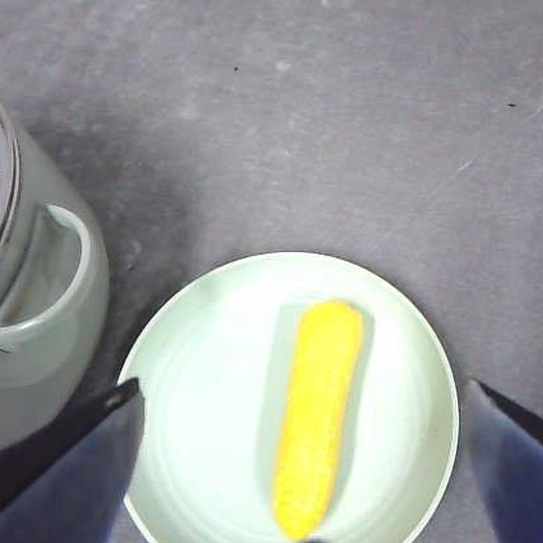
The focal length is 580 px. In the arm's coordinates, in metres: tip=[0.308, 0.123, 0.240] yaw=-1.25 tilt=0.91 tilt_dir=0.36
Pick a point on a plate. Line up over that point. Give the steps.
Plate: pixel (204, 400)
Going straight down, the gripper lands at: (317, 523)
Offset right in the image ≈ -0.070 m
Offset up in the image ≈ 0.075 m
Image right, in the arm's axes = (cos(yaw), sin(yaw)) = (cos(-1.25), sin(-1.25)) = (0.315, -0.949)
Image up, in the arm's axes = (-sin(yaw), cos(yaw)) = (0.949, 0.315)
Move = offset right × image right + offset up × image up = -0.070 × (0.315, -0.949) + 0.075 × (0.949, 0.315) = (0.049, 0.090) m
New position = tip + move = (0.308, 0.123) + (0.049, 0.090) = (0.357, 0.213) m
Distance to move = √(0.049² + 0.090²) = 0.102 m
Lined up to begin with (within 0.02 m)? 0.102 ≥ 0.02, so no
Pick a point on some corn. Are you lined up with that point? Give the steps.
Corn: pixel (318, 418)
Going straight down, the gripper lands at: (317, 523)
Offset right in the image ≈ 0.001 m
Offset up in the image ≈ 0.051 m
Image right, in the arm's axes = (cos(yaw), sin(yaw)) = (cos(-1.25), sin(-1.25)) = (0.315, -0.949)
Image up, in the arm's axes = (-sin(yaw), cos(yaw)) = (0.949, 0.315)
Move = offset right × image right + offset up × image up = 0.001 × (0.315, -0.949) + 0.051 × (0.949, 0.315) = (0.049, 0.015) m
New position = tip + move = (0.308, 0.123) + (0.049, 0.015) = (0.357, 0.138) m
Distance to move = √(0.049² + 0.015²) = 0.051 m
Lined up (within 0.02 m)? 0.051 ≥ 0.02, so no
